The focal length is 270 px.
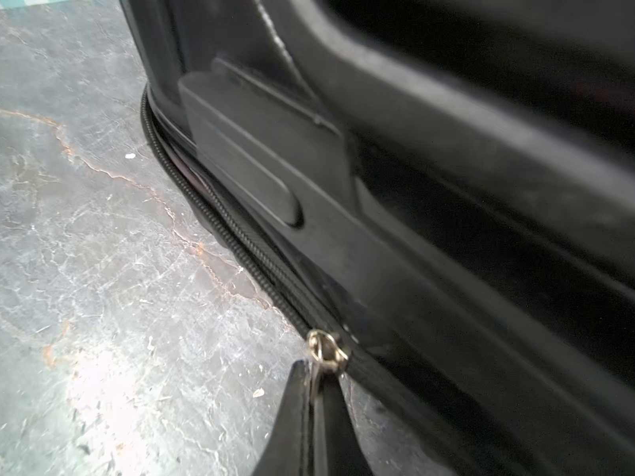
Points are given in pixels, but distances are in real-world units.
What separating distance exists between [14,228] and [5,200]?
3.2 cm

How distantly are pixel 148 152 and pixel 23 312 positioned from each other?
15.0 centimetres

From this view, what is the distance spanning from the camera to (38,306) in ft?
0.57

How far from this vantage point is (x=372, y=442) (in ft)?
0.53

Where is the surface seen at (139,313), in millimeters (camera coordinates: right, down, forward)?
(-122, 48, 180)

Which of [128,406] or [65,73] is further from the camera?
[65,73]

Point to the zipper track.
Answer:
(224, 231)

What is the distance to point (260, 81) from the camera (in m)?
0.07

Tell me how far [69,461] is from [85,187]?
18.7cm

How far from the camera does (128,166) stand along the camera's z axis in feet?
0.79

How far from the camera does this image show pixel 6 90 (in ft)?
0.89

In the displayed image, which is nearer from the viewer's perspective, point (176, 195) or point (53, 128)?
point (176, 195)

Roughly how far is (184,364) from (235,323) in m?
0.04

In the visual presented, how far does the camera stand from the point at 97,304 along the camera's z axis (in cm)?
18.0

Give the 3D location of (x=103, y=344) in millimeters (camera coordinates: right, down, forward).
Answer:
(-137, 64, 169)

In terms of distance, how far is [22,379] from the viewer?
15.5 centimetres

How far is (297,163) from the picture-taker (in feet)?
0.22

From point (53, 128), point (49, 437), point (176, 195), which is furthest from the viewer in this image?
point (53, 128)
